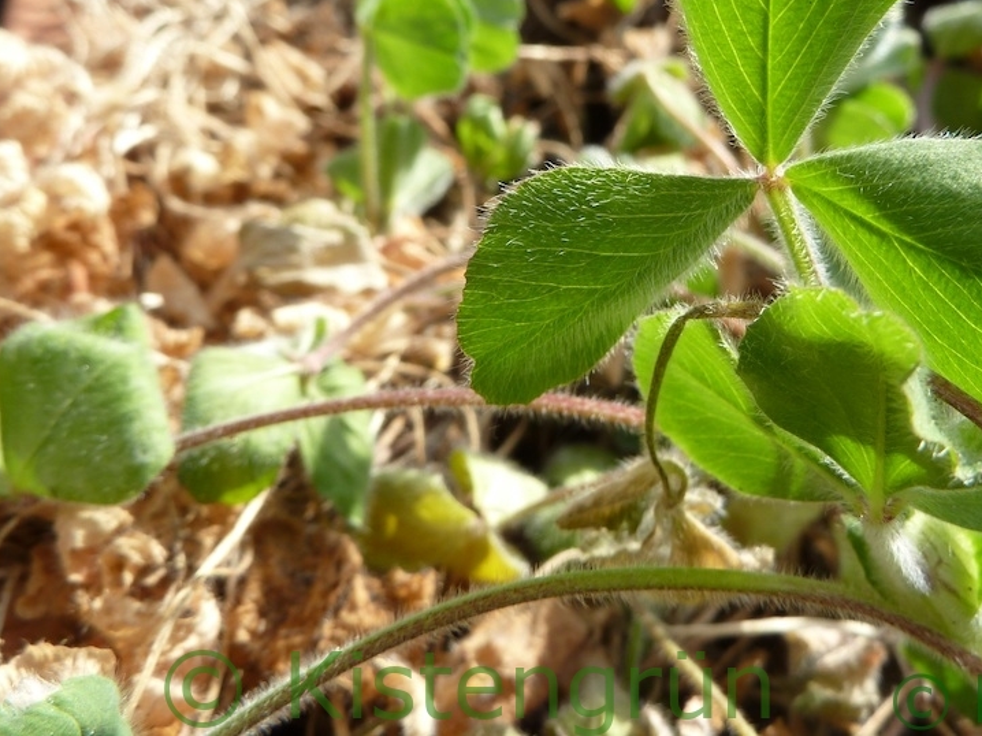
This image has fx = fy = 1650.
Q: Could you estimate how far point column 903, row 274 is from the camera? Measure in cm.
A: 7.8 centimetres.
Q: What's the z-distance of the green seedling near column 421, row 60 from the camera? Measure in cm.
A: 11.4 centimetres.
Q: Find the distance between the curved stem near column 421, row 401 and the camera. Measure in cm.
A: 9.2 centimetres.
Q: How far are the green seedling near column 421, row 60 and the curved stem near column 421, row 401 from each other? Measure in cm.
A: 3.1 centimetres.
Q: What's the depth to point column 586, row 99? Measure in cm.
A: 13.8 centimetres.
Q: What's the spatial distance between point column 766, row 355 and point column 586, row 99? Measure in cm.
A: 6.6 centimetres.
Q: Depth estimate for point column 69, row 111, please. Measure in cm.
A: 11.8 centimetres.
Q: Estimate how far from the lens point column 766, row 355 is. Measure in cm.
A: 7.4 centimetres.
